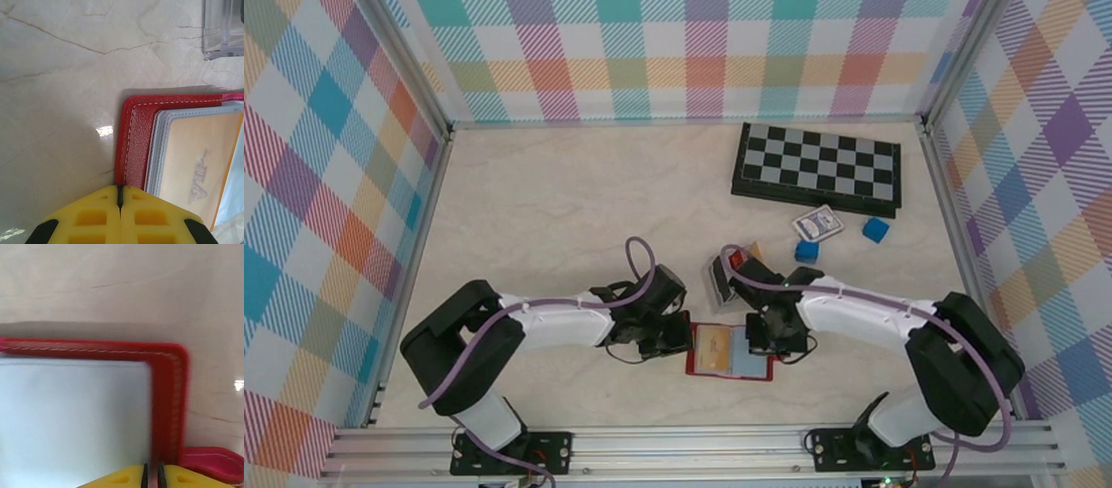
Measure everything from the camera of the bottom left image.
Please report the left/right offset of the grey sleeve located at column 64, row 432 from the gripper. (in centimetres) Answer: 3.1 centimetres left.
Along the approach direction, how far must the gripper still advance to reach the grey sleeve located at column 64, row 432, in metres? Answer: Estimated 0.007 metres.
